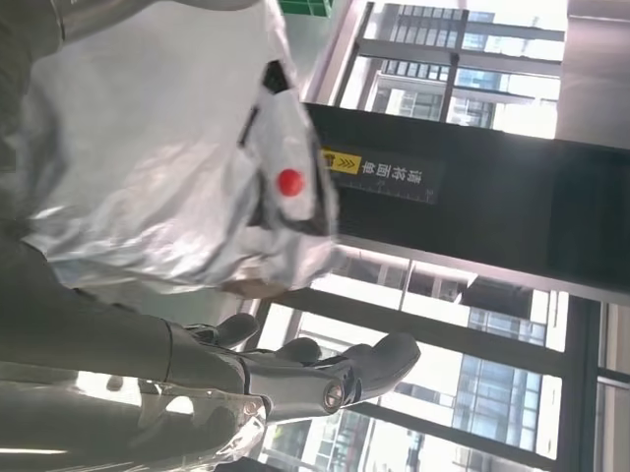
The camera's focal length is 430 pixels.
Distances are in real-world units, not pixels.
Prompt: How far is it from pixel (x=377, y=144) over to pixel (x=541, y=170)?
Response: roughly 15.6 cm

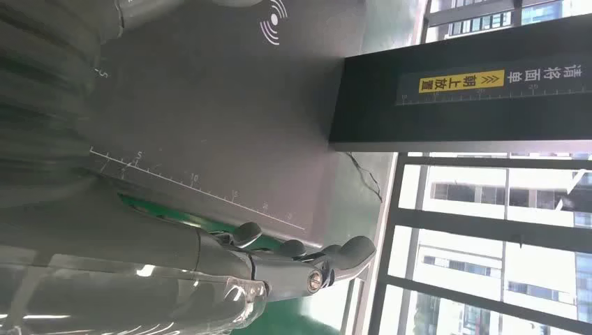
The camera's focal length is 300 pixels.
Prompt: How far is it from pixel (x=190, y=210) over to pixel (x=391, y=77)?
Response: roughly 31.6 cm

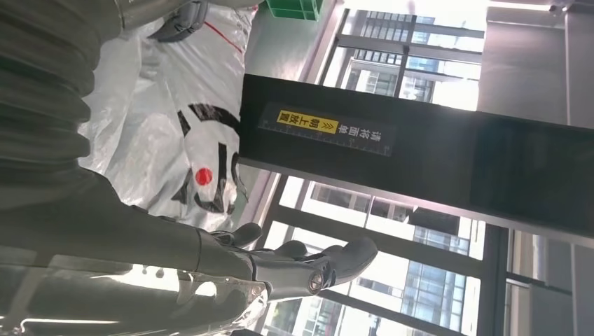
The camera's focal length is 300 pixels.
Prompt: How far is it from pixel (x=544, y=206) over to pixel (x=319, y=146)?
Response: roughly 27.9 cm

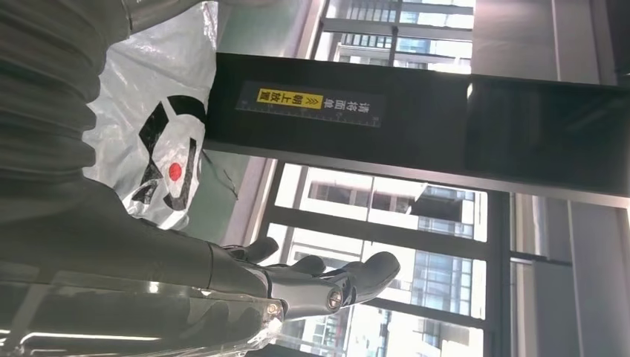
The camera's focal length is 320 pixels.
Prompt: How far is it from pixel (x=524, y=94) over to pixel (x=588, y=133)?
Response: roughly 7.9 cm

